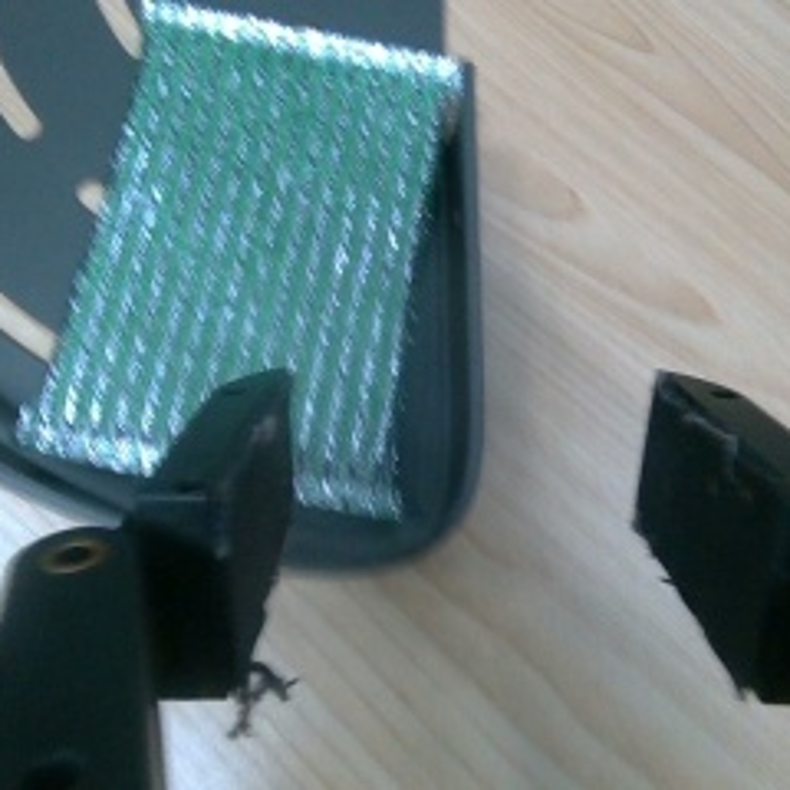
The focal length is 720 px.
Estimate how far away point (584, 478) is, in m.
0.194
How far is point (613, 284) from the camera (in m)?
0.208
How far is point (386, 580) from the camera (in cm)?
18.4
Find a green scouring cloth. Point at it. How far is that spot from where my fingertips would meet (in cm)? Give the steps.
Where the fingertips would meet: pixel (453, 436), depth ≈ 11.2 cm
Green scouring cloth: pixel (245, 274), depth ≈ 17.7 cm
Forward = object depth − fingertip depth = 17.7 − 11.2 = 6.5 cm
Right of the fingertips ≈ -4.6 cm
Down from the fingertips ≈ -3.6 cm
Straight-line distance = √(forward² + right² + down²) = √(6.5² + (-4.6)² + (-3.6)²) = 8.7 cm
